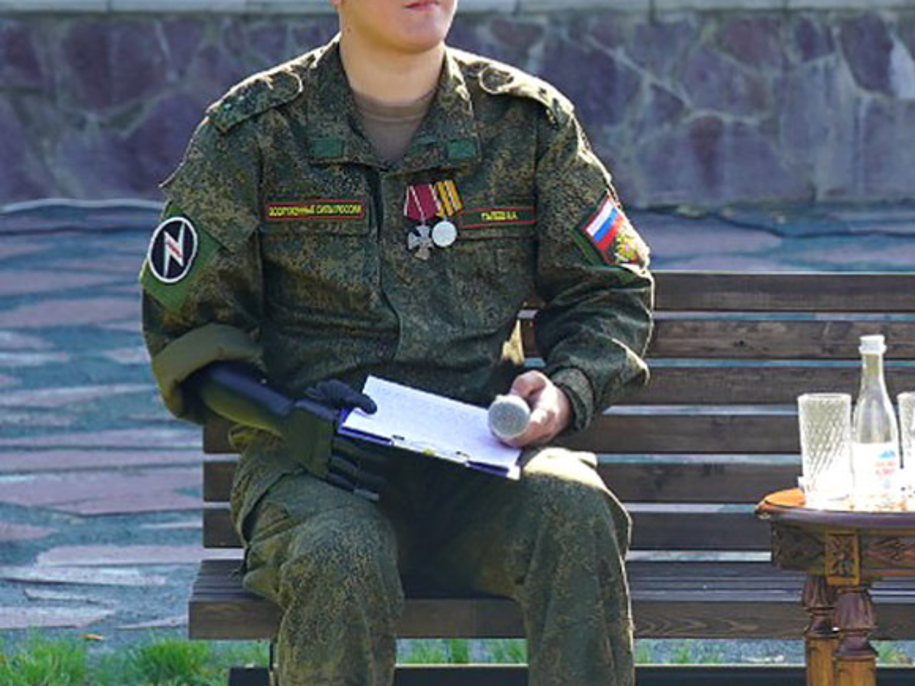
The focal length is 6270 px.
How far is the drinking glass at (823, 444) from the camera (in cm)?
878.9
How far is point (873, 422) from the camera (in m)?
8.687
